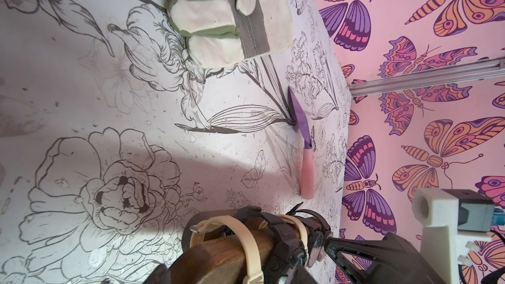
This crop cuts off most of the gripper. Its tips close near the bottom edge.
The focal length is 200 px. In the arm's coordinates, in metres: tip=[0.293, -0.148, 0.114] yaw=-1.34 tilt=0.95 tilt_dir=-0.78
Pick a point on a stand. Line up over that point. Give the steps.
Stand: pixel (212, 281)
Where the gripper would land: (201, 260)
Gap right in the image: about 0.004 m
Gap up in the image: about -0.012 m
Image right, in the arm's axes = (cos(yaw), sin(yaw)) = (cos(-1.34), sin(-1.34)) = (0.229, -0.973)
Image up, in the arm's axes = (-sin(yaw), cos(yaw)) = (0.973, 0.229)
Move = gap right * image right + gap up * image up = 0.004 * (0.229, -0.973) + (-0.012) * (0.973, 0.229) = (-0.011, -0.007) m
New position = tip + move = (0.293, -0.148) + (-0.011, -0.007) = (0.282, -0.155) m
Distance to move = sqrt((-0.011)^2 + (-0.007)^2) = 0.013 m
Lined up already (within 0.02 m)? 0.013 < 0.02, so yes
